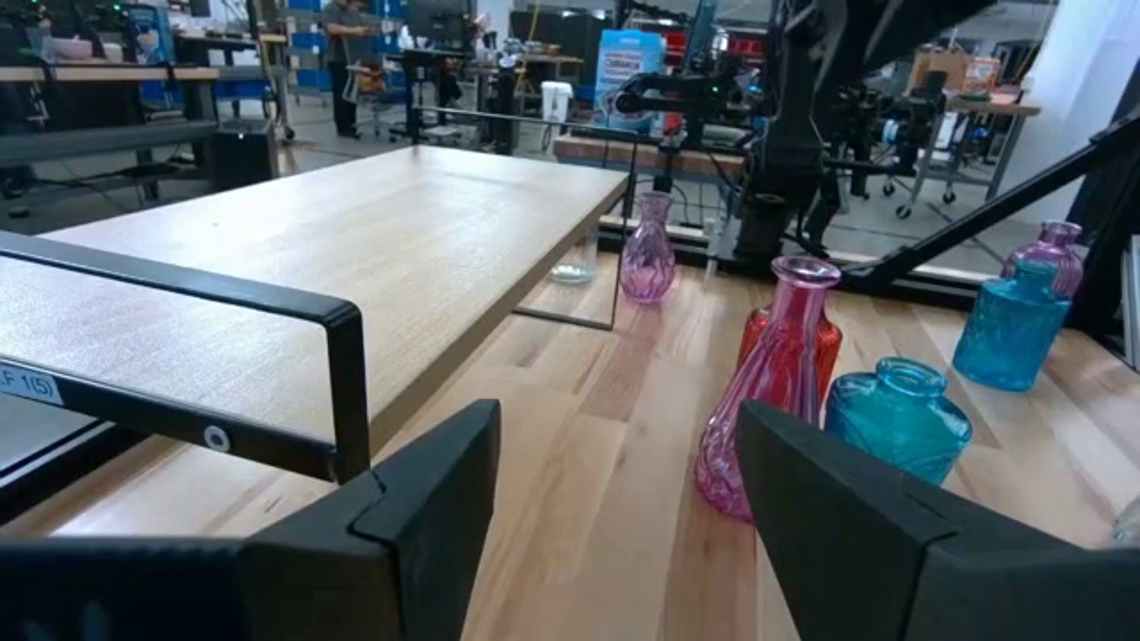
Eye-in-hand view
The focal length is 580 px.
What distance is there between the pink vase at x=777, y=376 and the small blue vase at x=1019, y=312?

33.6cm.

longest dimension the small blue vase at x=1019, y=312

11.2cm.

Could you check which is nearer to the camera, the small blue vase at x=1019, y=312 or the pink vase at x=777, y=376?

The pink vase.

